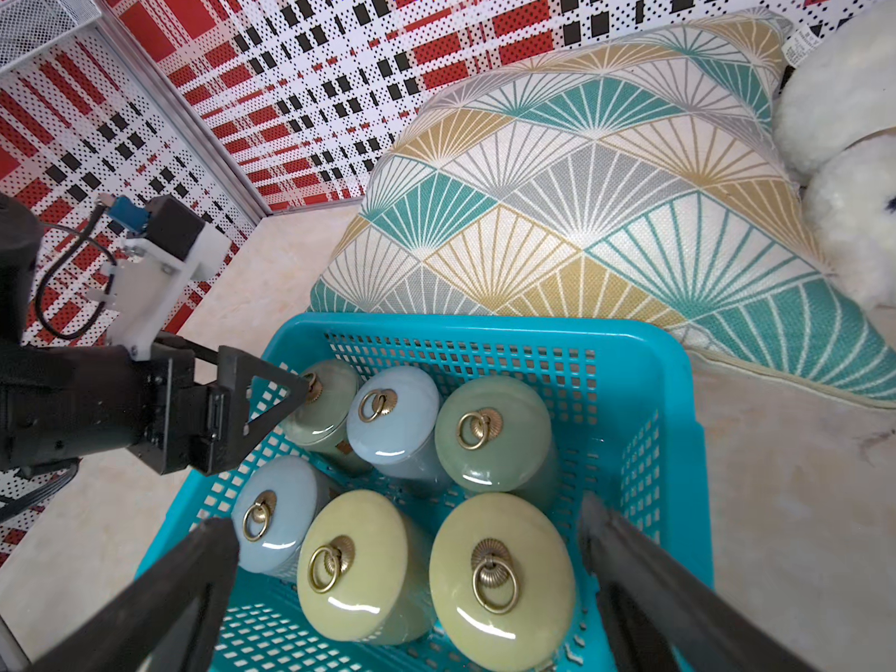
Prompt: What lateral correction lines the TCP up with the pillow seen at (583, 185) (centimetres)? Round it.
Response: 12 cm right.

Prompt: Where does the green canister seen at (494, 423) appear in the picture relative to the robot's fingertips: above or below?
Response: In the picture, the green canister seen at (494, 423) is above the robot's fingertips.

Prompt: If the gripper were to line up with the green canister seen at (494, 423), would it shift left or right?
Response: Right, as far as I can tell.

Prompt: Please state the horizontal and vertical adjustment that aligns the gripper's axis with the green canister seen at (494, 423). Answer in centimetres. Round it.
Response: Go 6 cm right and 8 cm down.

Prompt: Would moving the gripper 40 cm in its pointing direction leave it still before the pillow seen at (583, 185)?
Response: no

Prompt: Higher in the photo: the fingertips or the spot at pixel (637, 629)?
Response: In the photo, the fingertips appear higher than the spot at pixel (637, 629).

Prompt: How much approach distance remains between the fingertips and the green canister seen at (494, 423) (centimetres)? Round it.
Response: Approximately 14 cm.

